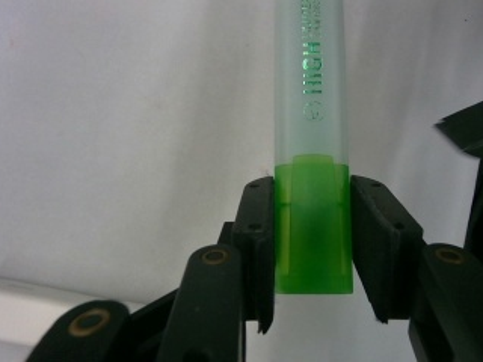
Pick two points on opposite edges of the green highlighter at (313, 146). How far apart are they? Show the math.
True size ≈ 1.9 cm
Opposite edges: (276, 147), (346, 146)
Apparent size = sqrt((346 - 276)^2 + (147 - 146)^2) = 70 px
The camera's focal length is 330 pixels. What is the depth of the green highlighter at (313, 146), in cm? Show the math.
Distance = focal length * true size / apparent size = 330 * 1.9 / 70 = 9.0 cm
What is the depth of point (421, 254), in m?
0.067
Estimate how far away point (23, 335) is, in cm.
12.9
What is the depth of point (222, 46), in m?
0.182
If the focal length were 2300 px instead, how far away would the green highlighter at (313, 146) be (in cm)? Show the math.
Distance = focal length * true size / apparent size = 2300 * 1.9 / 70 = 62.4 cm
